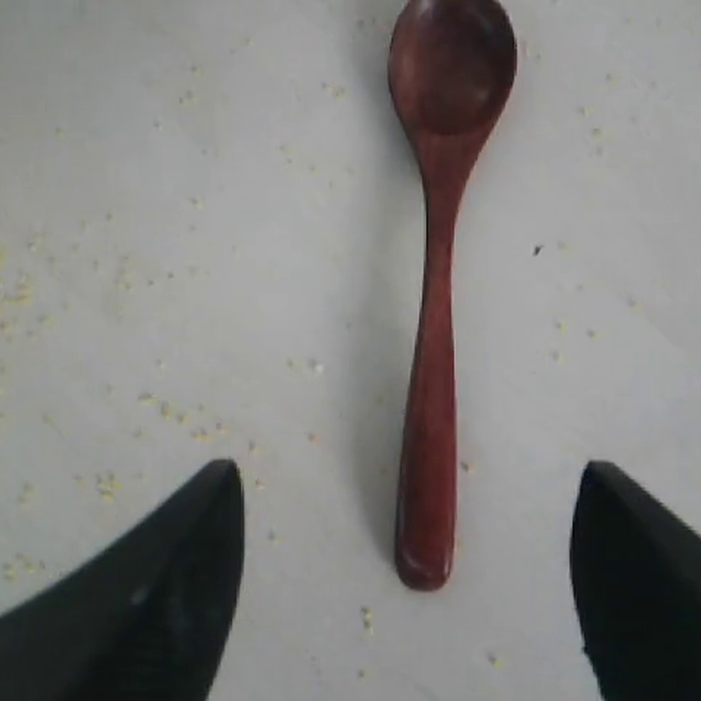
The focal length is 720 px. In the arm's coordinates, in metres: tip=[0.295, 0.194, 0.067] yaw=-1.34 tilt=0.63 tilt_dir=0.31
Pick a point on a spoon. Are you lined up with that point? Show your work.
Spoon: at (453, 47)
Going straight down, the gripper lands at: (422, 514)
Offset right in the picture ≈ 0.009 m
Offset up in the picture ≈ 0.140 m
Picture right, in the arm's axes = (cos(yaw), sin(yaw)) = (cos(-1.34), sin(-1.34)) = (0.229, -0.973)
Picture up, in the arm's axes = (-sin(yaw), cos(yaw)) = (0.973, 0.229)
Move = offset right * picture right + offset up * picture up = 0.009 * (0.229, -0.973) + 0.140 * (0.973, 0.229) = (0.138, 0.023) m
Target = tip + move = (0.295, 0.194) + (0.138, 0.023) = (0.433, 0.217) m
Distance to move = sqrt(0.138^2 + 0.023^2) = 0.140 m
Lined up (within 0.02 m)? 0.140 >= 0.02, so no
